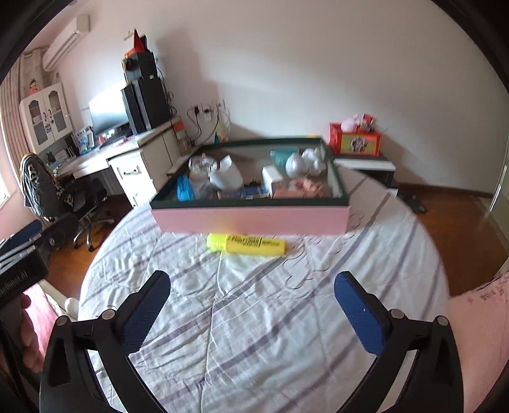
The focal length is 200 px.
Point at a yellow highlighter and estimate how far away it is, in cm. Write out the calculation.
Position in the image: (232, 244)
Edge pixels: (206, 241), (285, 248)
Apparent size = sqrt((285 - 206)^2 + (248 - 241)^2) = 79 px
Real size ≈ 9.9 cm
Depth = focal length * real size / apparent size = 200 * 9.9 / 79 = 25.1 cm
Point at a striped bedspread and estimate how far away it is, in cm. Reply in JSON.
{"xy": [246, 333], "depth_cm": 16.1}
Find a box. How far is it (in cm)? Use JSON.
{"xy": [324, 215], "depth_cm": 22.3}
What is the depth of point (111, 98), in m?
1.014
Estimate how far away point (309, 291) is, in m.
0.185
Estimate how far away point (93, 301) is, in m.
0.193
